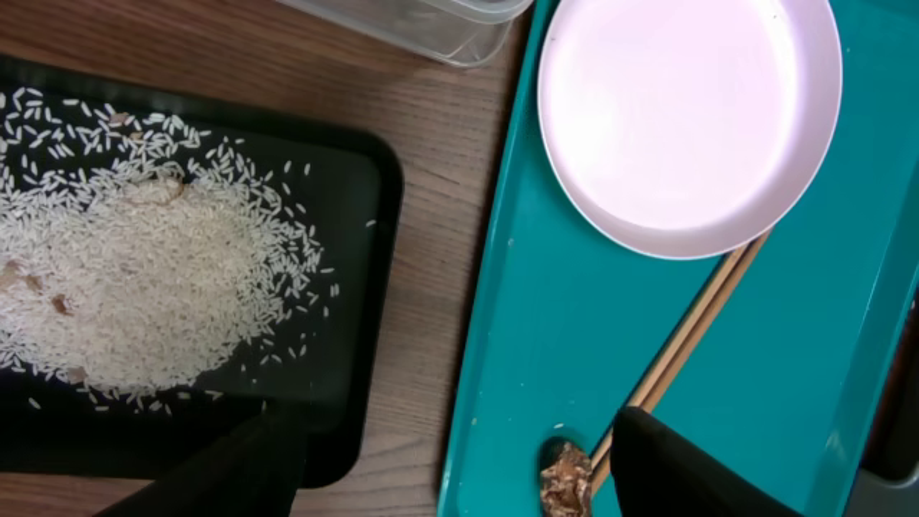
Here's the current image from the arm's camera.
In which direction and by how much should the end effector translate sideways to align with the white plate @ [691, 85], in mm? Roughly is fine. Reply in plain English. Lining my fingers up with the white plate @ [691, 85] takes a sideways move of 138 mm right.
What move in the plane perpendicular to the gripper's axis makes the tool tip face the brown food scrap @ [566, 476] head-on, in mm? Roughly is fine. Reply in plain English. The horizontal and vertical correction to target the brown food scrap @ [566, 476] is 67 mm right and 180 mm down.
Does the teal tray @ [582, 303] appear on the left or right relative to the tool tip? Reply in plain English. In the photo, the teal tray @ [582, 303] is found to the right of the gripper.
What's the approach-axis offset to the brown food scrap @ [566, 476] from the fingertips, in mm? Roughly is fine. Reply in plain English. To be level with the brown food scrap @ [566, 476], the gripper must still advance 133 mm.
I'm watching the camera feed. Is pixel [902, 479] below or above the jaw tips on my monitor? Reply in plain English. Pixel [902, 479] appears below the jaw tips in the picture.
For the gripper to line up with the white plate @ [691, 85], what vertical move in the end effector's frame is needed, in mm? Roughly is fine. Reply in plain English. In the end effector frame, the vertical misalignment between the approach axis and the white plate @ [691, 85] is 44 mm up.
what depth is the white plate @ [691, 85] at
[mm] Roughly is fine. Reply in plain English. The distance between the lens and the white plate @ [691, 85] is 277 mm.
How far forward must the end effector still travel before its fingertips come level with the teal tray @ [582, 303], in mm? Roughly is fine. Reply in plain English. Along where the gripper points, the separation between its tips and the teal tray @ [582, 303] is 179 mm.
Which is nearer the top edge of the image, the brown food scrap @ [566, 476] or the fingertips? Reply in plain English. The fingertips are nearer the top of the image than the brown food scrap @ [566, 476].
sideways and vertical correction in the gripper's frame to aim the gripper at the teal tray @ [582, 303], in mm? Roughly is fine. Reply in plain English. The sideways and vertical offset from the gripper's axis to the teal tray @ [582, 303] is 76 mm right and 81 mm down.
